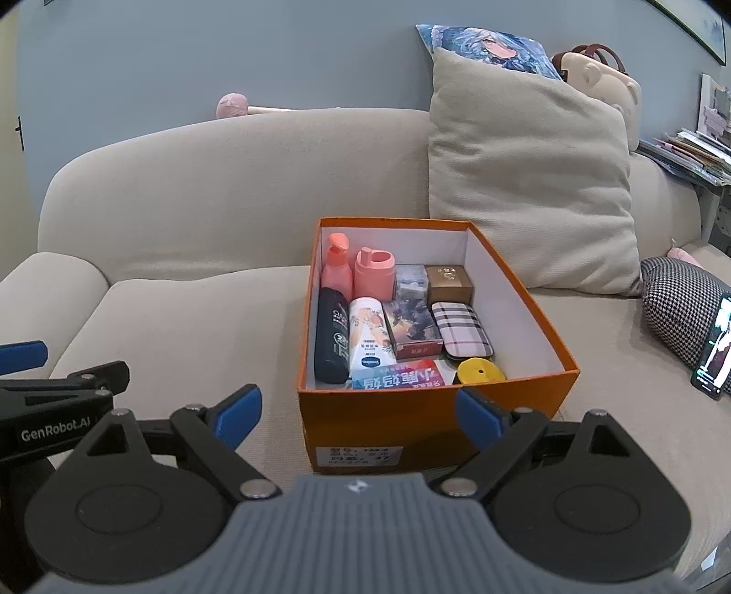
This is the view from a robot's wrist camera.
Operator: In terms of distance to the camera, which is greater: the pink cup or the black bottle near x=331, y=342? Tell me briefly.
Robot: My answer is the pink cup.
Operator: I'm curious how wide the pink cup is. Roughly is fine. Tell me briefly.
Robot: Around 5cm, I'd say.
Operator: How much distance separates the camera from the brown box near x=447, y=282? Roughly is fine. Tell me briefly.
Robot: The camera is 44cm from the brown box near x=447, y=282.
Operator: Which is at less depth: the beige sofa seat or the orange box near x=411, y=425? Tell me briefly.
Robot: The orange box is closest.
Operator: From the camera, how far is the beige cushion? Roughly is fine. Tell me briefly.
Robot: The depth is 47cm.
